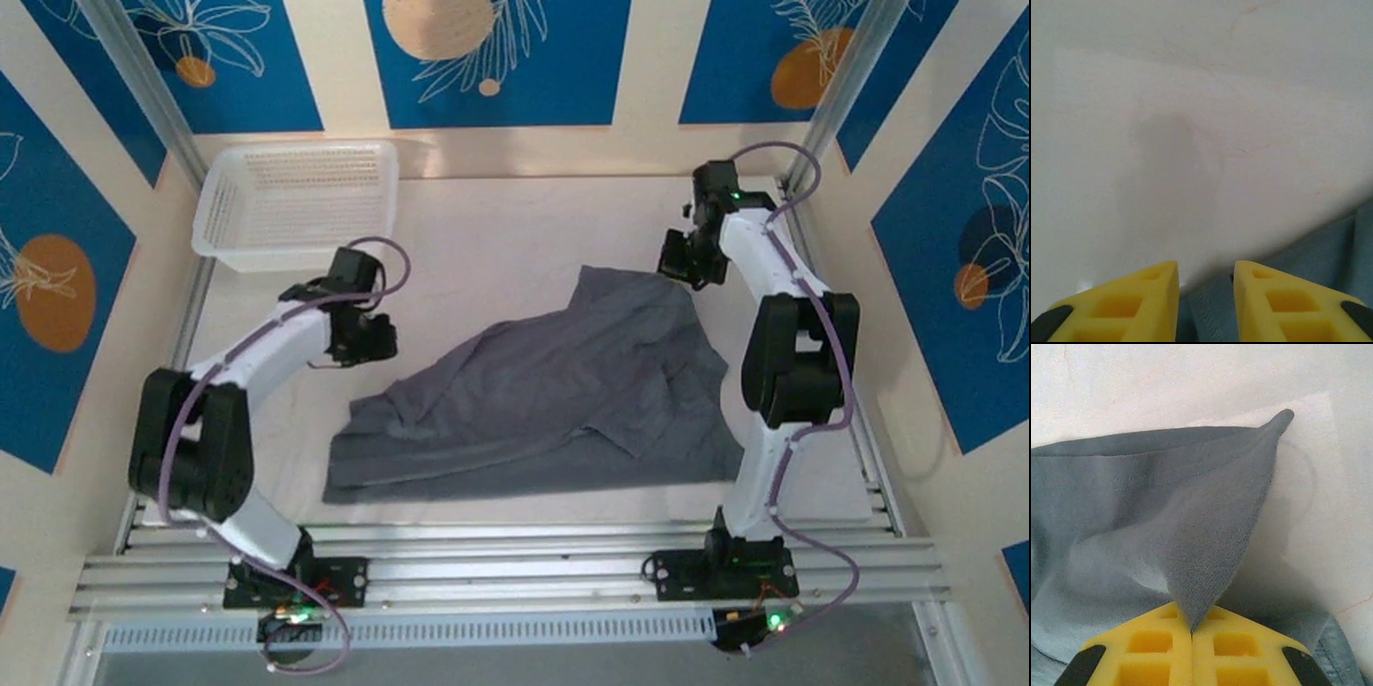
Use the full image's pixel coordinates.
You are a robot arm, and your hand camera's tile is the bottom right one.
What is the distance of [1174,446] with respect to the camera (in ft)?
0.559

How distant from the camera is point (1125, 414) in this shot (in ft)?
0.572

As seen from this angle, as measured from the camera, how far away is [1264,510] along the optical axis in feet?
0.562

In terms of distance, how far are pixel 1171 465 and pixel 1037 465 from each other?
0.095 m

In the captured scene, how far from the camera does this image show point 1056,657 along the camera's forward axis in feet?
0.698

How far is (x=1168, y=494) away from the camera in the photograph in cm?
17.5

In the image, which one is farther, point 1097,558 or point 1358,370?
point 1097,558

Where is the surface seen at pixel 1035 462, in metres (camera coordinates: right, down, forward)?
(-0.114, -0.036, 0.185)

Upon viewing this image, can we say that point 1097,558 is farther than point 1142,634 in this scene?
Yes

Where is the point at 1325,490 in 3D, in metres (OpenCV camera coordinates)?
(0.071, -0.014, 0.164)

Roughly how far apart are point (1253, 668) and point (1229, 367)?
0.155 metres

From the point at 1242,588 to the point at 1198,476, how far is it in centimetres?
7.7

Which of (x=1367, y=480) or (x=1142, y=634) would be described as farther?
(x=1367, y=480)

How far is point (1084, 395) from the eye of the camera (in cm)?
17.6

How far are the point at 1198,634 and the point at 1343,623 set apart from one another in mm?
143

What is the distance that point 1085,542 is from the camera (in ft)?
0.631

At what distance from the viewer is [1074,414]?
7.08 inches

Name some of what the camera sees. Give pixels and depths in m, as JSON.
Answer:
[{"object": "shirt", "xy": [1127, 508], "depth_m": 0.182}]
